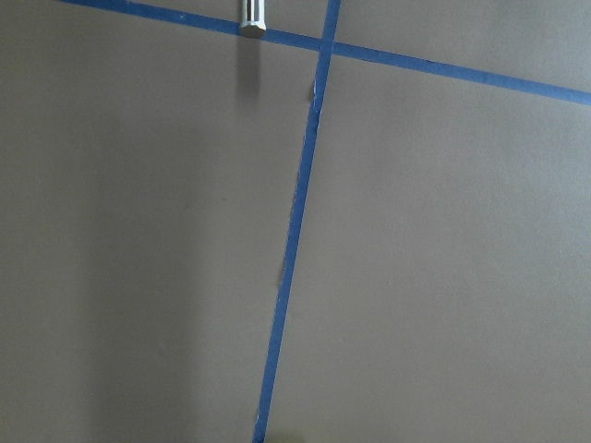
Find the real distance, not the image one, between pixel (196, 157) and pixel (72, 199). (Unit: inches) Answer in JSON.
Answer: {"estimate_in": 4.1}
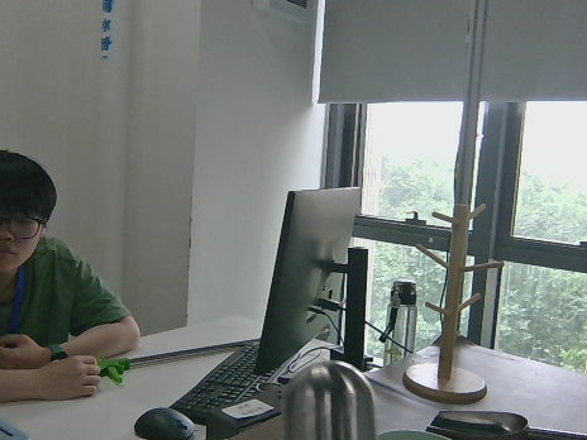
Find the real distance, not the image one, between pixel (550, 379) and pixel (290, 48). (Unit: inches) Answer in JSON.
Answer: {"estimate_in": 86.1}
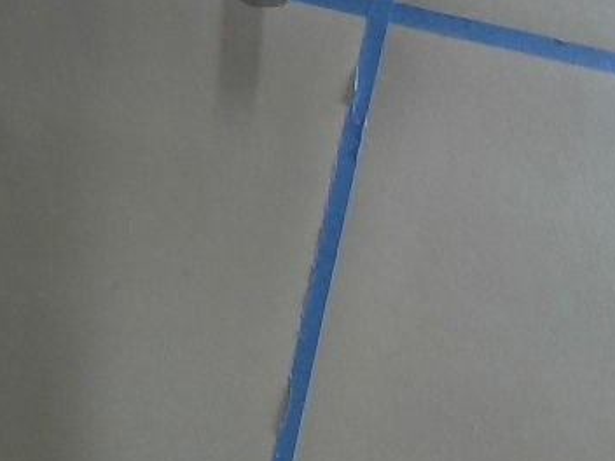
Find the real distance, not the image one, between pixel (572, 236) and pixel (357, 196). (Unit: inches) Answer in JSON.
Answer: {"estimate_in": 4.2}
